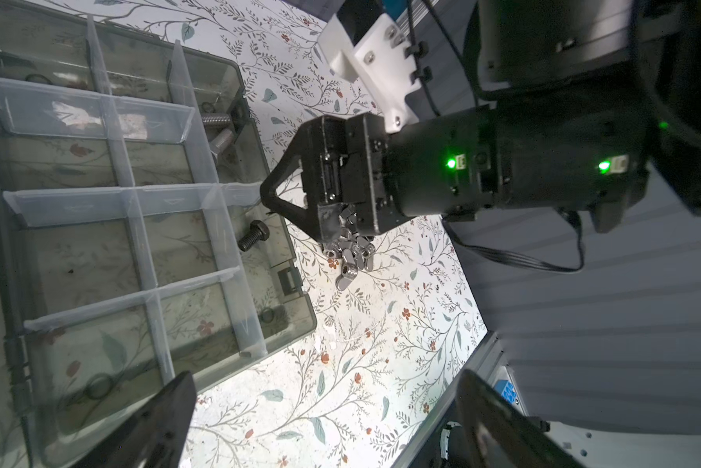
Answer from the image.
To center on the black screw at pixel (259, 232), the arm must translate left.
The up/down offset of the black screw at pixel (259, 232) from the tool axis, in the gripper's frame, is 0.040m down.
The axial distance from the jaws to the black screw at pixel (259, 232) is 0.201m.
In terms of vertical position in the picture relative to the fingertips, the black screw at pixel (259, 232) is further up.
